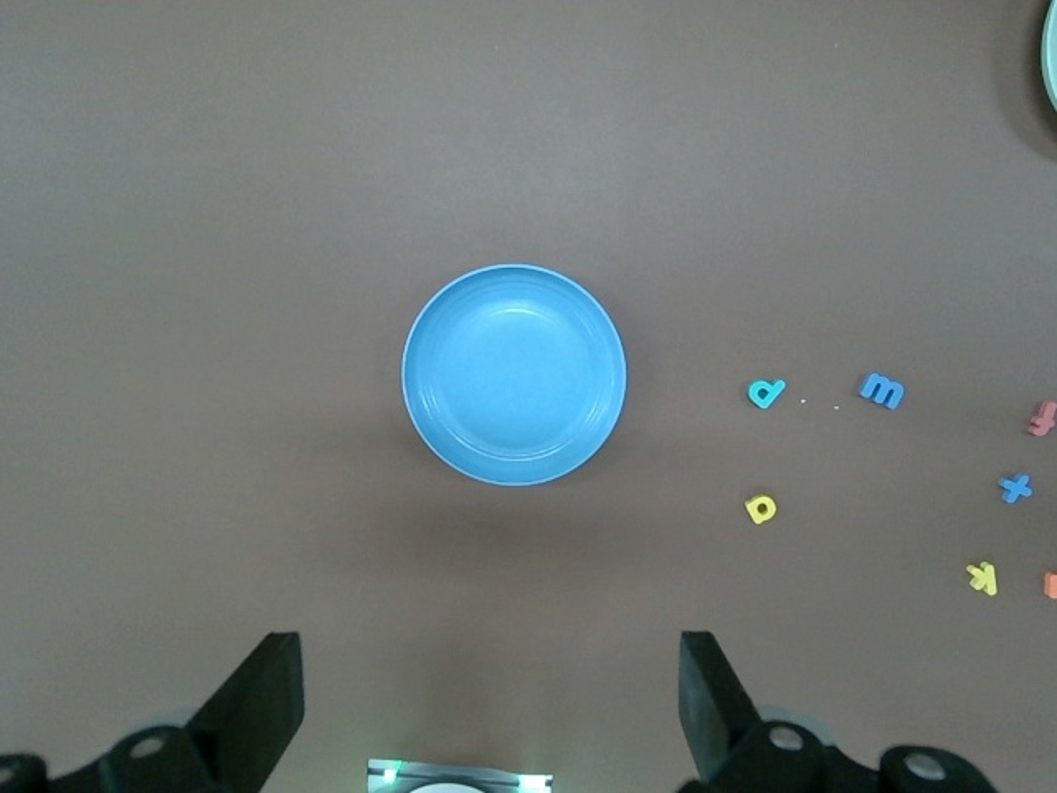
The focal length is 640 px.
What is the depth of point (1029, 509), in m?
0.614
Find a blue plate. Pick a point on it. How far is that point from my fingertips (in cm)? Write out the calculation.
Where the fingertips would meet: pixel (493, 645), depth ≈ 16.4 cm
Blue plate: pixel (516, 372), depth ≈ 58.1 cm
Ahead = object depth - fingertip depth = 58.1 - 16.4 = 41.7 cm
Right of the fingertips ≈ -0.5 cm
Down from the fingertips ≈ -9.0 cm
Distance = sqrt(ahead^2 + right^2 + down^2) = sqrt(41.7^2 + (-0.5)^2 + (-9.0)^2) = 42.7 cm
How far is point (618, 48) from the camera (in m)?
0.533
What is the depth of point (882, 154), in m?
0.550
